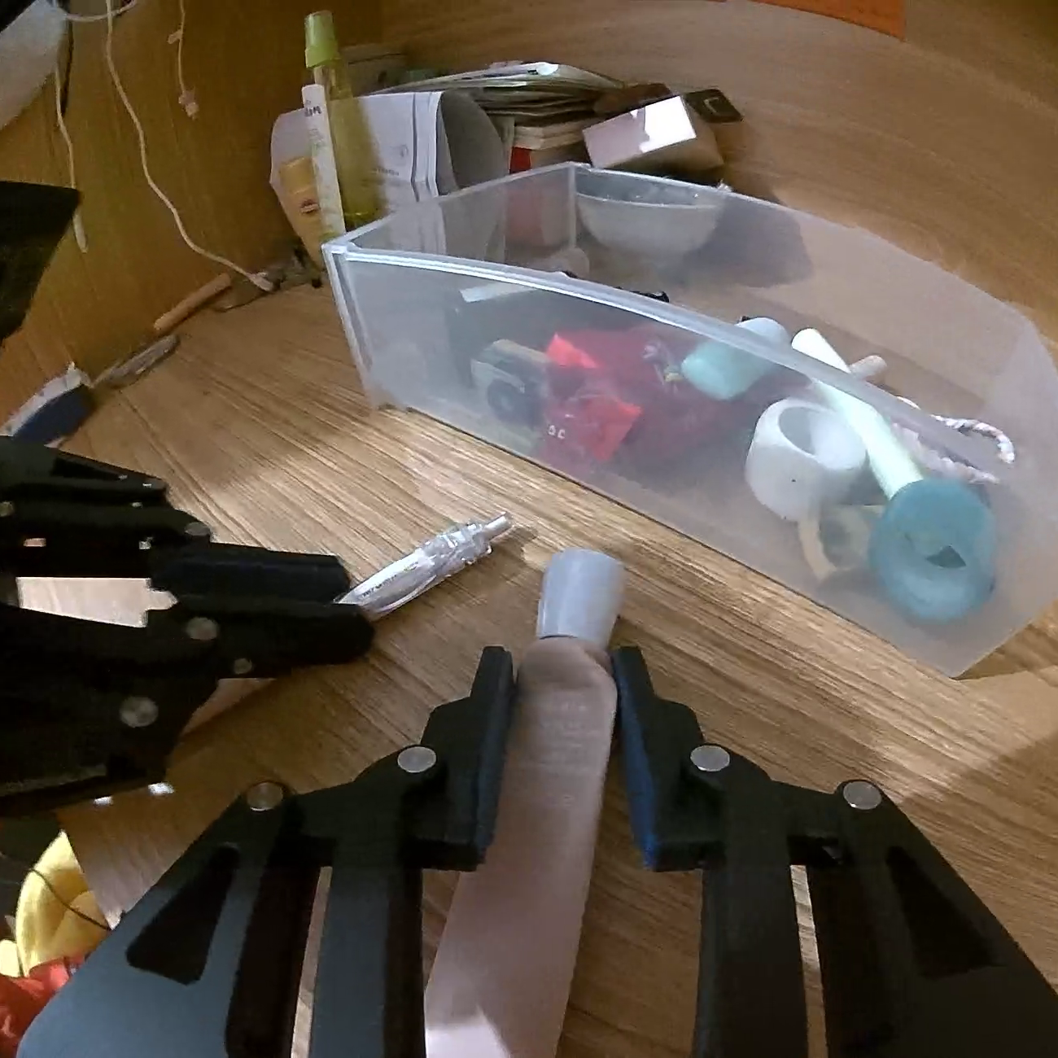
(1) How far does the tape roll at (806, 456) lie from the point of view of this shot? Round it.
Solution: 0.11 meters
(2) To pick up the white cap at (580, 601), how wide is it across? Round it.
Solution: 0.02 meters
(3) Which is farther from the spot the photo was taken from, the white cap at (580, 601) or the yellow-green bottle at (350, 133)?
Solution: the yellow-green bottle
(4) Calculate the distance from the tape roll at (806, 456) to the white cap at (580, 601). Round it.
Solution: 0.06 meters
